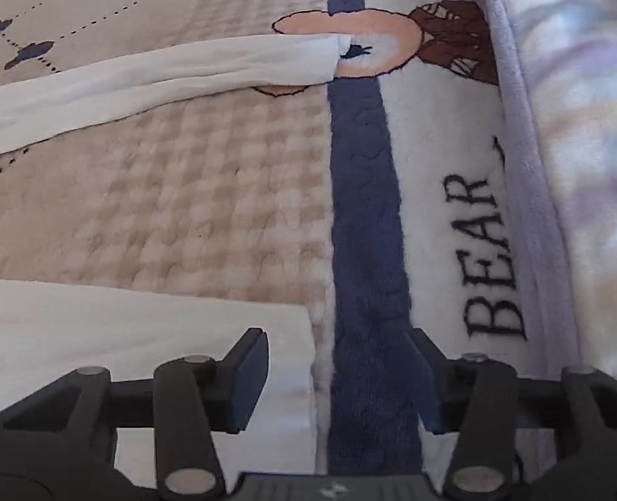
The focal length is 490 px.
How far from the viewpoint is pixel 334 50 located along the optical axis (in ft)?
1.099

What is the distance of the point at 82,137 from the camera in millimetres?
330

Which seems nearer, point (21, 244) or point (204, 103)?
point (21, 244)

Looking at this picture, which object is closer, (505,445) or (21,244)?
(505,445)

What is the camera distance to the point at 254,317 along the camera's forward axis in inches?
8.49

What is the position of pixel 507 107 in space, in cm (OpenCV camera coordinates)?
(8.1, -5.8, 18.1)

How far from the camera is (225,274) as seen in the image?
9.21 inches

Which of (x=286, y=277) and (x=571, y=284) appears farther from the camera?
(x=286, y=277)

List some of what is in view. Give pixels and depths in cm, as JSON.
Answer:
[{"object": "beige bear-print bedspread", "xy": [184, 184], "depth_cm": 27.9}, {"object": "long white garment", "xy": [14, 321], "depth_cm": 23.0}]

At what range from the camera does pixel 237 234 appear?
0.813 feet

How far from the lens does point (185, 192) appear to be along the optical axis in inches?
10.80

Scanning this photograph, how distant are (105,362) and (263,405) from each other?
0.261 feet

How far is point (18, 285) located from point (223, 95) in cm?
19.1

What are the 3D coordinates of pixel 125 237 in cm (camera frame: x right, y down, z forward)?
(-10.2, -0.6, 25.8)

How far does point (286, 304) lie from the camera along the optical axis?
218mm

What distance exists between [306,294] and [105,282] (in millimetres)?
107

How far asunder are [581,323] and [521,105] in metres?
0.092

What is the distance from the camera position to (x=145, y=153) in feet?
0.997
